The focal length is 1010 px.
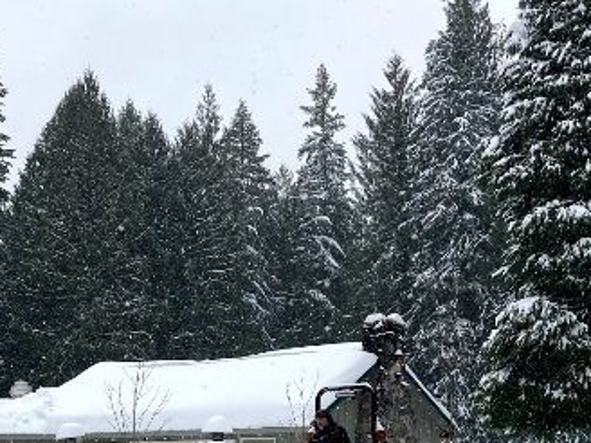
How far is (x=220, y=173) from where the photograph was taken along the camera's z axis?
54.4m

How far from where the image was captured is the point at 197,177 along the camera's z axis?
178 ft

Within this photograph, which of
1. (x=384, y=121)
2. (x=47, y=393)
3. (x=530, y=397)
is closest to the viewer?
(x=530, y=397)

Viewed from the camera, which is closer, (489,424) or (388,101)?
(489,424)

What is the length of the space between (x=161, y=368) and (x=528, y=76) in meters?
14.5

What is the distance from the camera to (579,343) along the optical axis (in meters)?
26.1

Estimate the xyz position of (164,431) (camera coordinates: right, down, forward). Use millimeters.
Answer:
(-3799, 6128, 28868)

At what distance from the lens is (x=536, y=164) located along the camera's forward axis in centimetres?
2841

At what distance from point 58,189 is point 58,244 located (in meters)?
3.59

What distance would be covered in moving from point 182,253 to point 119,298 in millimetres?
6552

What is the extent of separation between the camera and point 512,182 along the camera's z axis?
28.6 meters

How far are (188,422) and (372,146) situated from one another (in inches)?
1175

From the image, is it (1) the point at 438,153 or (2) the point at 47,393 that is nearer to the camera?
(2) the point at 47,393

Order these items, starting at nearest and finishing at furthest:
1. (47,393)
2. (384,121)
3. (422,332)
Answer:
(47,393)
(422,332)
(384,121)

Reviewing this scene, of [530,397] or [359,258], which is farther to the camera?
[359,258]

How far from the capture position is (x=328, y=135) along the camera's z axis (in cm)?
6166

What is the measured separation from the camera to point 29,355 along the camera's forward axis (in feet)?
155

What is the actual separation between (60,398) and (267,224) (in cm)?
2796

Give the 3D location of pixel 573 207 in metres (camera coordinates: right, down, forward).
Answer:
(7.02, -0.26, 27.12)

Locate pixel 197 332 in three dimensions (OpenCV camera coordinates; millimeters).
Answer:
(-4897, 5516, 49994)

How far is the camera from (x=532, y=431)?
2742cm

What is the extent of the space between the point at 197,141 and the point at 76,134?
276 inches

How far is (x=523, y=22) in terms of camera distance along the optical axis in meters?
30.2
